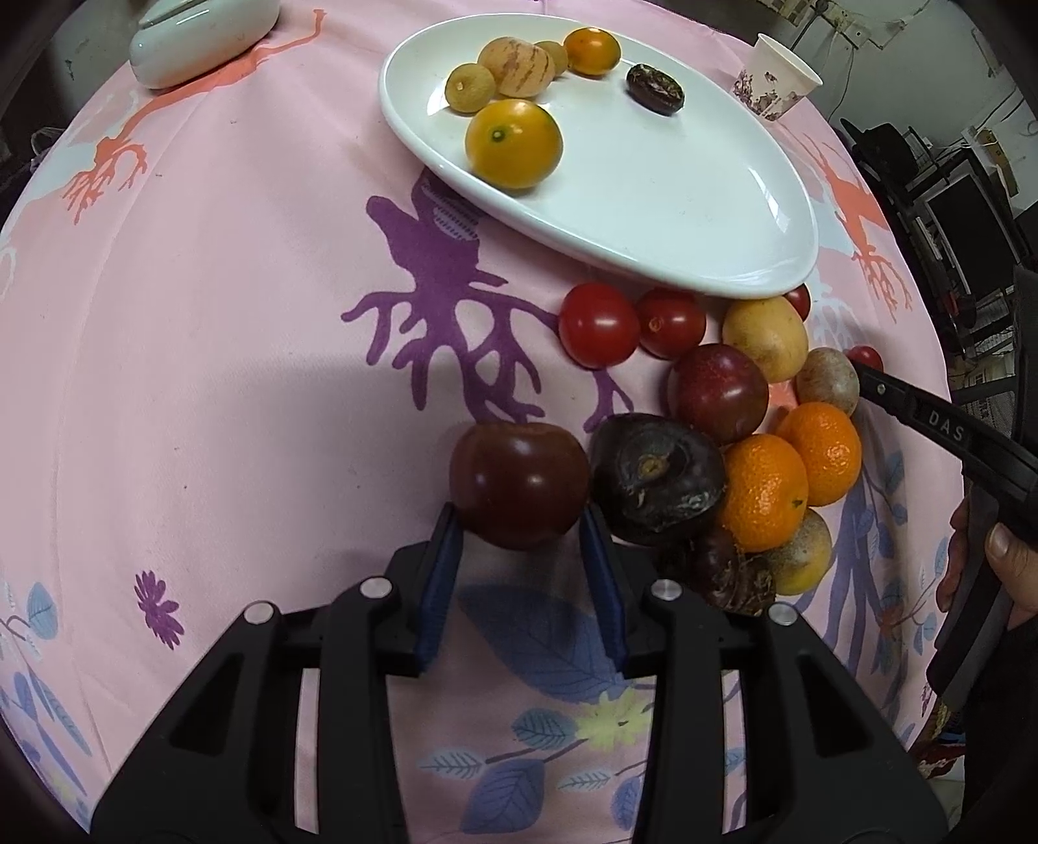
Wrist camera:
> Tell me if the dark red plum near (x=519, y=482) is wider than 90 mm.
no
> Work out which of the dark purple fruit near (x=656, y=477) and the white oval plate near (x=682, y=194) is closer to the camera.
the dark purple fruit
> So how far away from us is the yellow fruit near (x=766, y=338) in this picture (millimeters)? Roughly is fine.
146 mm
